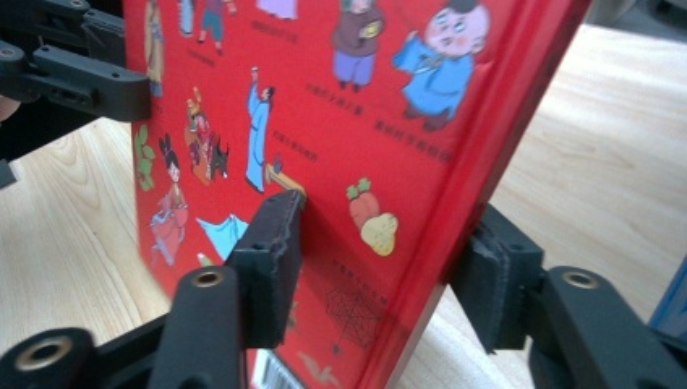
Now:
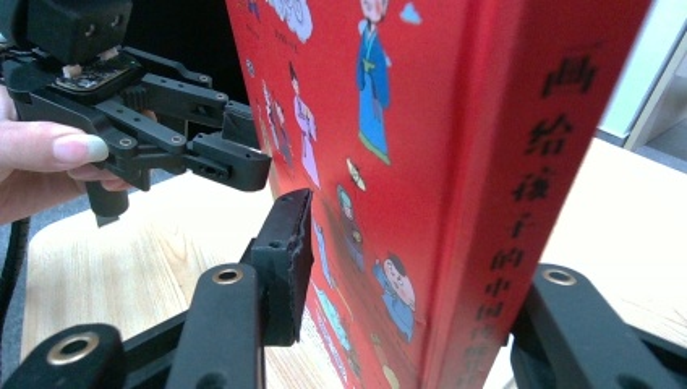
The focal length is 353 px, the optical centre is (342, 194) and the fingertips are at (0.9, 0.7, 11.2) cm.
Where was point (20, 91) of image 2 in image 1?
out of view
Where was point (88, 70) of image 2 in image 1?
out of view
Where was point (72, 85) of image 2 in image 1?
out of view
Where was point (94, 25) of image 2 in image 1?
out of view
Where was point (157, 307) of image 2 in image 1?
[69, 258]
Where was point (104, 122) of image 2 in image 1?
out of view
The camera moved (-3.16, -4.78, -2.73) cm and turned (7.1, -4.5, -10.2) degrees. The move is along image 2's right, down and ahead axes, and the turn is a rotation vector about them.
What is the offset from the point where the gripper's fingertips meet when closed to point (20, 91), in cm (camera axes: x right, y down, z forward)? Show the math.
Same point in image 1: out of view, so can't triangulate
Depth by eye ≈ 16.3 cm
Right of the camera = (x - centre x) · depth / focal length = (20 - 342) · 16.3 / 353 = -14.9 cm
Down from the camera = (y - centre y) · depth / focal length = (91 - 194) · 16.3 / 353 = -4.8 cm
Offset = (right, down, depth) - fingertips = (-14.9, -4.8, 16.3) - (0.9, 0.7, 11.2) = (-15.8, -5.5, 5.1) cm
Is that point where the fingertips would close? no
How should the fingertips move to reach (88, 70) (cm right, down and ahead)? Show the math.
Same point in image 1: out of view, so can't triangulate
Depth by eye ≈ 18.9 cm
Right of the camera ≈ -13.8 cm
Down from the camera ≈ -6.7 cm
Offset = (right, down, depth) - fingertips = (-13.8, -6.7, 18.9) - (0.9, 0.7, 11.2) = (-14.7, -7.4, 7.7) cm
Is that point where the fingertips would close? no
